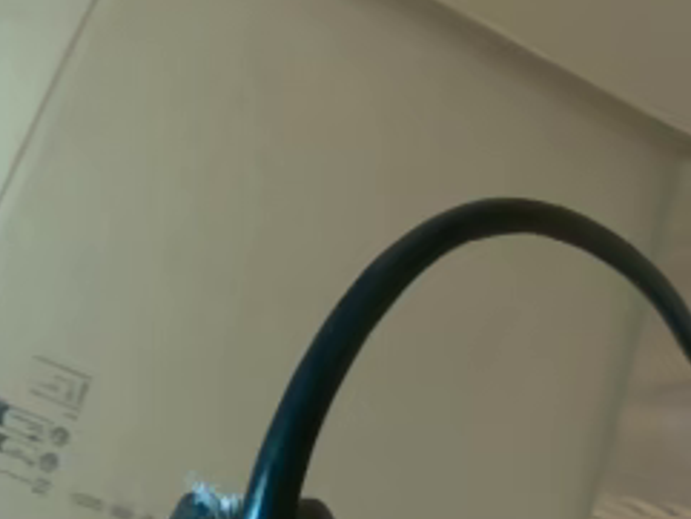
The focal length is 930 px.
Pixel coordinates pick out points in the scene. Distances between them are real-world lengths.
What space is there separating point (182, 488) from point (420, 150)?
1.380 ft

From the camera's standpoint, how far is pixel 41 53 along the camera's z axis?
0.867 meters

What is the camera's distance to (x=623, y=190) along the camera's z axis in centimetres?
107.4

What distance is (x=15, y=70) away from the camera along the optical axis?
0.858 metres

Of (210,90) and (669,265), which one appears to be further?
(669,265)

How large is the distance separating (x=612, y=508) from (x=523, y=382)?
0.150 meters

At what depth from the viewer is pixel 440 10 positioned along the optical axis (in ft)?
3.354

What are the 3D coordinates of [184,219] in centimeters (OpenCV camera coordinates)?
(-15.8, -4.0, 89.8)

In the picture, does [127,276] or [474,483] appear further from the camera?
[474,483]

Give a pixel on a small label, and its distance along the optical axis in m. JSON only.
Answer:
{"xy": [4, 417], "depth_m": 0.823}

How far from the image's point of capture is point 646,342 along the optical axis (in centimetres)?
102.7

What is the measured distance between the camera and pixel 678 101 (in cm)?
96.0

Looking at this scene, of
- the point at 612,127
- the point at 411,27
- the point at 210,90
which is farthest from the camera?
the point at 612,127

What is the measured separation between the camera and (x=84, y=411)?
0.848 m

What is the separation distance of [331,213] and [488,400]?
25.3cm

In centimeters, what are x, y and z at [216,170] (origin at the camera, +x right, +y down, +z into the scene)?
(-12.9, -8.9, 91.5)

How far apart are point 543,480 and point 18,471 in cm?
52.6

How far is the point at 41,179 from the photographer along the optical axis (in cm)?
85.5

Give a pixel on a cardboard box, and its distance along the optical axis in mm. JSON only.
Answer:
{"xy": [225, 121], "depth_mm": 923}
